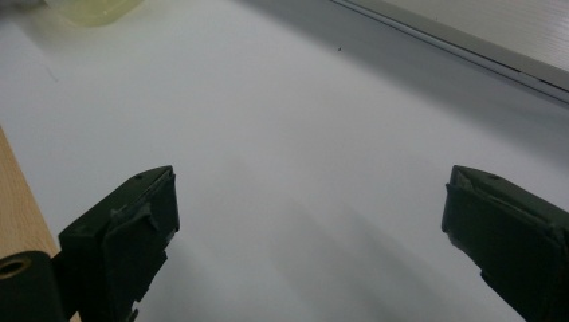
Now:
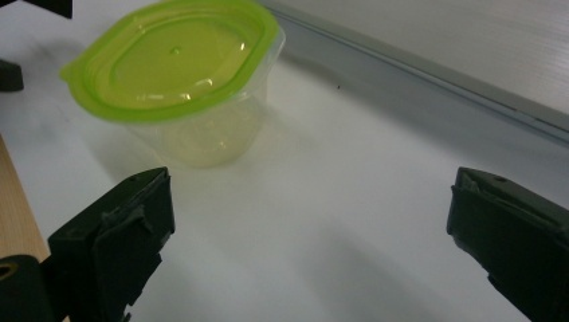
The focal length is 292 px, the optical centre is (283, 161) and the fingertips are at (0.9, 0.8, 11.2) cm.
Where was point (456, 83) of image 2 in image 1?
[460, 45]
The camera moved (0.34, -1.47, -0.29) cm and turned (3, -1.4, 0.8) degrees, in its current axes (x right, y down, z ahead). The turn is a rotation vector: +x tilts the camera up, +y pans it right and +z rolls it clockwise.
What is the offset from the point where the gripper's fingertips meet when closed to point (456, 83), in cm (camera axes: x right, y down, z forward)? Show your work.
Same point in image 1: (460, 45)
Lens distortion: small
With the camera's turn undone = (460, 45) rotated by (-3, 1.4, -0.8) degrees = (465, 58)
Parallax in y = 58 - 83 = -25 px
Pixels from centre = 58 - 161 = -103 px
Depth = (focal length * move down - pixels from centre * move ahead) / parallax = (292 * (-1.47) - (-103) * (-0.29)) / (-25) = (-429.24 - 29.87) / (-25) = -459.11 / (-25) = 18.4 cm
Right of the camera = (x - centre x) * depth / focal length = (456 - 283) * 18.4 / 292 = 10.9 cm
Down from the camera = (y - centre y) * depth / focal length = (83 - 161) * 18.4 / 292 = -4.9 cm
Offset = (right, down, depth) - fingertips = (10.9, -4.9, 18.4) - (0.9, 0.8, 11.2) = (10.0, -5.7, 7.2) cm
Between the fingers? no
